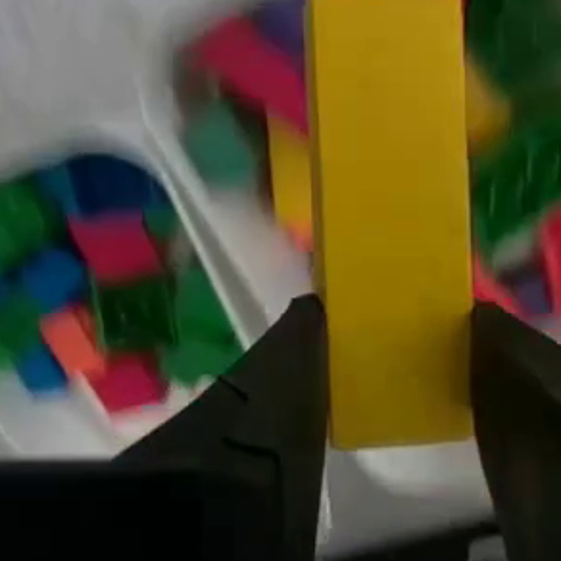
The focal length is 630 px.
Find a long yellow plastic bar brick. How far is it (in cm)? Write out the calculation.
Position in the image: (385, 210)
Edges: (313, 217), (467, 212)
Size in the image = sqrt((467 - 313)^2 + (217 - 212)^2) = 154 px
Actual size ≈ 2.4 cm
Depth = focal length * actual size / size in the image = 630 * 2.4 / 154 = 9.8 cm
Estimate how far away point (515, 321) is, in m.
0.095
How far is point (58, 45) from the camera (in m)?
0.258
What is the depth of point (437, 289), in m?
0.099
